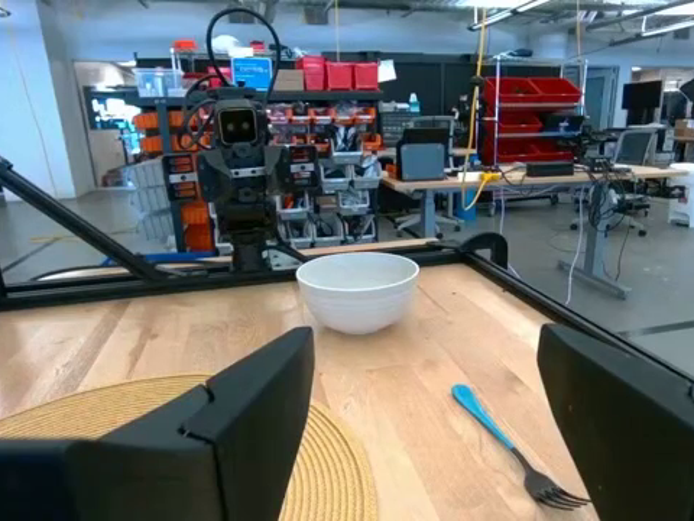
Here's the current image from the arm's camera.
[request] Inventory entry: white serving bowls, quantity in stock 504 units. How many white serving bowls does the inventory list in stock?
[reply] 504 units
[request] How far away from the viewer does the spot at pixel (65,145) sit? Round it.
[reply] ~4.9 metres
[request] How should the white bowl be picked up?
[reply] Grip it gently by the rim and keep it level, since it may be breakable.
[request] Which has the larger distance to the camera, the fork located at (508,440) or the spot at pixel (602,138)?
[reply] the spot at pixel (602,138)
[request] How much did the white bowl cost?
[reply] Can't tell from the photo.
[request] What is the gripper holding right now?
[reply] Nothing, it's empty.
